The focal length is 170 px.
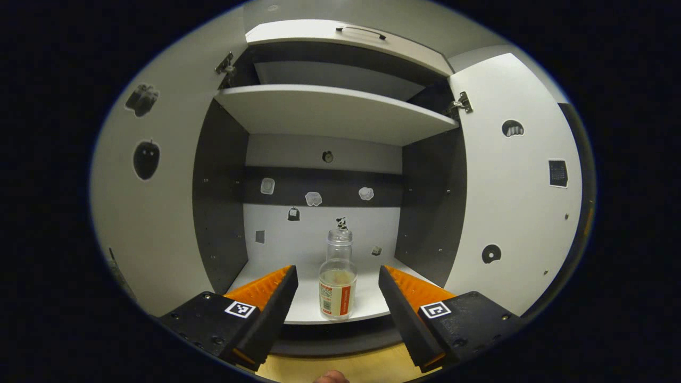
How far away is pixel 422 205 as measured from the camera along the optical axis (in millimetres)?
415

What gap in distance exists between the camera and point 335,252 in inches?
8.59

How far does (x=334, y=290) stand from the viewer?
20.6cm

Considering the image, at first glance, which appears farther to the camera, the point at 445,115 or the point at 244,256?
the point at 244,256

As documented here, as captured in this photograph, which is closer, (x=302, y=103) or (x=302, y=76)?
(x=302, y=103)

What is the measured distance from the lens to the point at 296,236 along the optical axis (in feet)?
1.511

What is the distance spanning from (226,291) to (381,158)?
567 millimetres

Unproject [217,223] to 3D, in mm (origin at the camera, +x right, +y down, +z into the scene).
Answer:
(-236, 64, 264)

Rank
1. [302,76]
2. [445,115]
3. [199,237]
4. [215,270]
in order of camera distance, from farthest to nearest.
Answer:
1. [302,76]
2. [445,115]
3. [215,270]
4. [199,237]

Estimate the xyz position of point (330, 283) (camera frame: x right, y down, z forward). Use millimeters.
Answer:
(-13, 142, 208)

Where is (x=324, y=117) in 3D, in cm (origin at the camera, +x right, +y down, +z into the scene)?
(-3.2, -18.5, 32.5)

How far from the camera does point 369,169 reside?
0.493 meters

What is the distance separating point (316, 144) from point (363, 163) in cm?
15.1

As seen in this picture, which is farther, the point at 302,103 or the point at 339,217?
the point at 339,217

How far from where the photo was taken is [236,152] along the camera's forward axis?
34.8 cm

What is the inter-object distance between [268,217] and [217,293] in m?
0.277

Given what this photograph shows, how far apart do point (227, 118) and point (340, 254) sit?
1.188 ft

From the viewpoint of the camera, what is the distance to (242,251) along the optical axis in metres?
0.391

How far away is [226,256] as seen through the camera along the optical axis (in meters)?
0.286

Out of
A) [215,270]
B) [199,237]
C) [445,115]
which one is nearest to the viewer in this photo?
[199,237]

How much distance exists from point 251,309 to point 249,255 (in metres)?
0.448

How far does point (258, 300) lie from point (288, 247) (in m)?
0.397

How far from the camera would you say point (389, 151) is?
49.8cm
